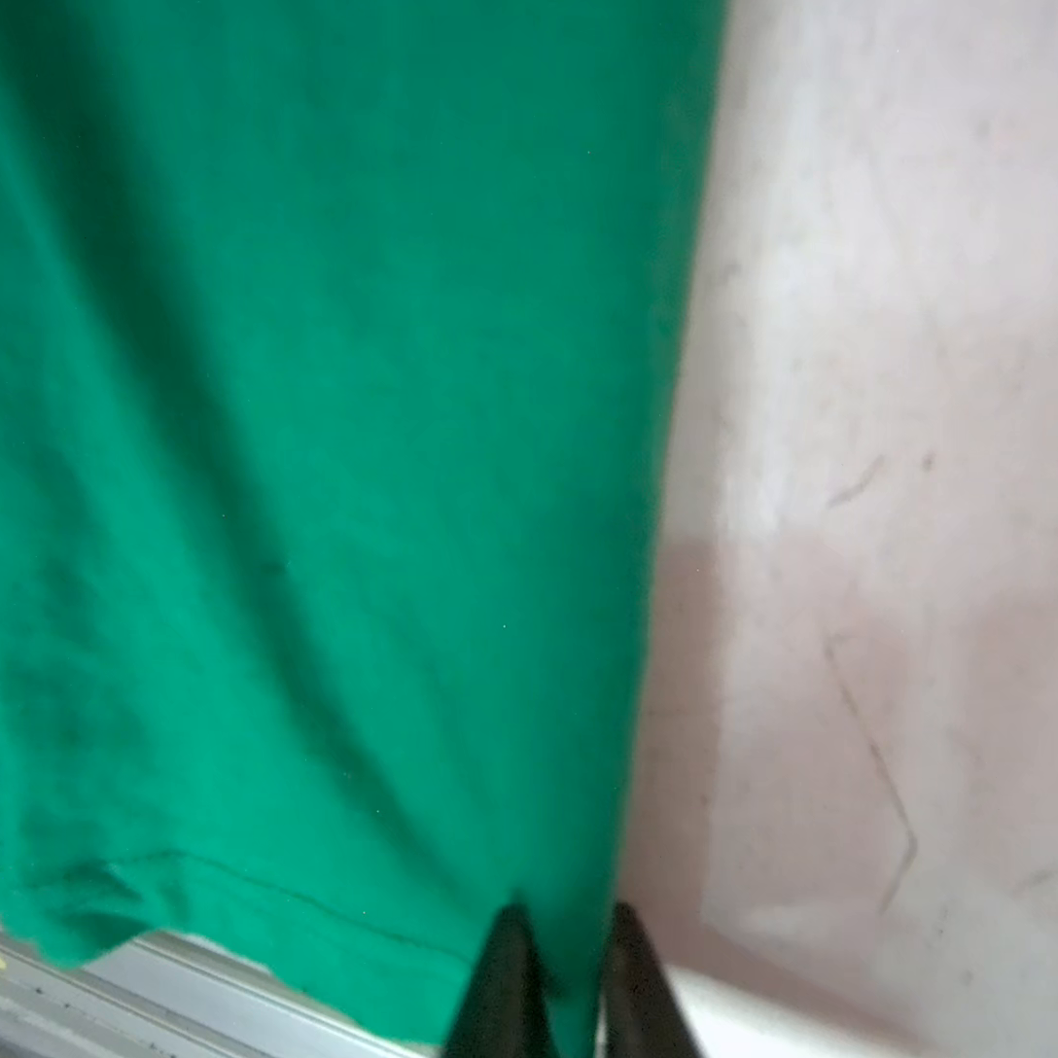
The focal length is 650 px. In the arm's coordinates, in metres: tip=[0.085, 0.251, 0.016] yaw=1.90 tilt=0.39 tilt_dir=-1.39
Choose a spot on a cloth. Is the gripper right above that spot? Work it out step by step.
Cloth: at (170, 306)
Where the gripper would land: (559, 936)
Offset right in the picture ≈ -0.045 m
Offset up in the picture ≈ 0.080 m
Picture right, in the arm's axes = (cos(yaw), sin(yaw)) = (cos(1.90), sin(1.90)) = (-0.323, 0.946)
Picture up, in the arm's axes = (-sin(yaw), cos(yaw)) = (-0.946, -0.323)
Move = offset right · picture right + offset up · picture up = -0.045 · (-0.323, 0.946) + 0.080 · (-0.946, -0.323) = (-0.061, -0.068) m
New position = tip + move = (0.085, 0.251) + (-0.061, -0.068) = (0.024, 0.183) m
Length of the move = √((-0.061)² + (-0.068)²) = 0.091 m
Lined up (within 0.02 m)? 0.091 ≥ 0.02, so no
